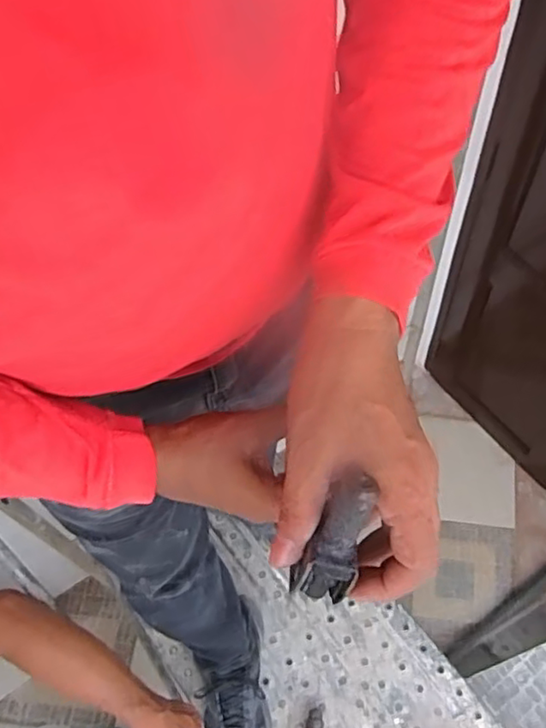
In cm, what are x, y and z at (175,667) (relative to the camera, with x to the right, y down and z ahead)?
(-18.2, 56.5, 112.5)

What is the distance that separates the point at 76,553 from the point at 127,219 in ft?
5.338

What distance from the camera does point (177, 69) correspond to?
0.768 feet

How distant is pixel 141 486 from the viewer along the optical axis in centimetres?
40.1

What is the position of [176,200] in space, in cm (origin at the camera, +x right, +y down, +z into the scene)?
(-3.8, -6.4, 27.1)

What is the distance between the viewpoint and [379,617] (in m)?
1.151

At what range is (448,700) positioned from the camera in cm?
105.7

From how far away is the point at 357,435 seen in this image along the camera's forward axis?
29.1cm

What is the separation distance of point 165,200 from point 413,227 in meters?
0.115

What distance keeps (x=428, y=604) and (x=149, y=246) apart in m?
2.029

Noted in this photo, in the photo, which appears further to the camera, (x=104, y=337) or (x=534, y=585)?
(x=534, y=585)

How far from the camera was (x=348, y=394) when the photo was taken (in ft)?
0.965

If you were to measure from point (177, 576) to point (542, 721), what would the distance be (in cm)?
166.9

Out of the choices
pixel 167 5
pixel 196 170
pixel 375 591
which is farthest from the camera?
pixel 375 591

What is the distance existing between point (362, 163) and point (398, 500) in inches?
6.43

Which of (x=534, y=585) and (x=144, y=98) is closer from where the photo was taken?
(x=144, y=98)

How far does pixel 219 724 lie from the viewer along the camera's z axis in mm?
1026

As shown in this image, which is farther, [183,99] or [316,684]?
[316,684]

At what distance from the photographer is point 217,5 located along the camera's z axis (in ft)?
0.725

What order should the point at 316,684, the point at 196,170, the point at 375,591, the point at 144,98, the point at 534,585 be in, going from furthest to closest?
the point at 534,585 > the point at 316,684 > the point at 375,591 > the point at 196,170 > the point at 144,98

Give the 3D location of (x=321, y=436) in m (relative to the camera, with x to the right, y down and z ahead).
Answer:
(0.024, 0.036, 0.299)

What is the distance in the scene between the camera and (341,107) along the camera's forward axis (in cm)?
33.2

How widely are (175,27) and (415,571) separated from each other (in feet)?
0.765
